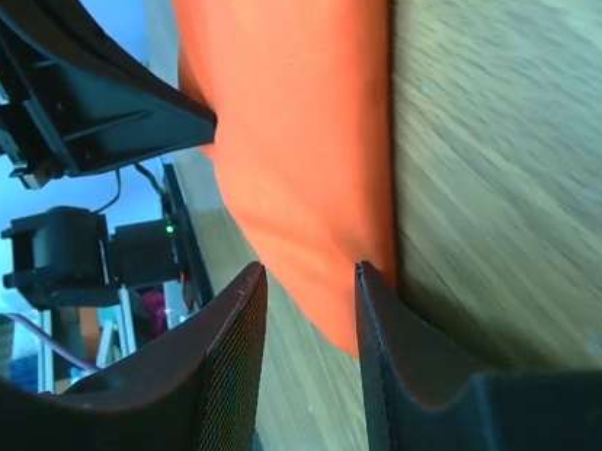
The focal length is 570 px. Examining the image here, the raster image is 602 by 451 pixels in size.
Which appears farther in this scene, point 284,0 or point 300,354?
point 300,354

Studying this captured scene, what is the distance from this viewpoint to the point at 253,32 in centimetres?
17.4

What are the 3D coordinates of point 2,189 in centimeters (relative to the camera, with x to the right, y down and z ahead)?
(-40.3, -4.9, 78.9)

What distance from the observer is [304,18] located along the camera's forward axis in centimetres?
13.5

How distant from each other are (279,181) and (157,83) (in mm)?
139

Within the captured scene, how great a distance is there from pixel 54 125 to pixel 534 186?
26.3 cm

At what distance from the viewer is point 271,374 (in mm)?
307

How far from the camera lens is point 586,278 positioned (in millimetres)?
82

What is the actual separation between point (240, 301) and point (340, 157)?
0.152 ft

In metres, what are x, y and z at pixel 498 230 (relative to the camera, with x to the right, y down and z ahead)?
(0.035, 0.001, 0.101)

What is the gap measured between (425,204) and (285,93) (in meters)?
0.06

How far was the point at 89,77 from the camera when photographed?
28.1 cm

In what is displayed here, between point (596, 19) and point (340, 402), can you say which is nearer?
point (596, 19)

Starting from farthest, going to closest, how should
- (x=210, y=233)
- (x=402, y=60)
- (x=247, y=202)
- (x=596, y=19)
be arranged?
(x=210, y=233)
(x=247, y=202)
(x=402, y=60)
(x=596, y=19)

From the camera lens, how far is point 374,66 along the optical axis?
0.12m

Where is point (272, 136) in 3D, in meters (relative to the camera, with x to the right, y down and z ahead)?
(-0.009, -0.029, 0.183)

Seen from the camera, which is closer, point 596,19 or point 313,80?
point 596,19

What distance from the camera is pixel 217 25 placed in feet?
0.70

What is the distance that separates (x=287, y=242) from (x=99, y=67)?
15.9 cm

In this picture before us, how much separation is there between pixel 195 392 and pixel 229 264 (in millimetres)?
304

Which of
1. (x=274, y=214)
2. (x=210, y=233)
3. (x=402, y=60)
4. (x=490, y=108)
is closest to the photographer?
(x=490, y=108)

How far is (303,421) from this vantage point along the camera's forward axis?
0.847 feet

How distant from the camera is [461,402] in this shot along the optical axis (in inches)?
1.58
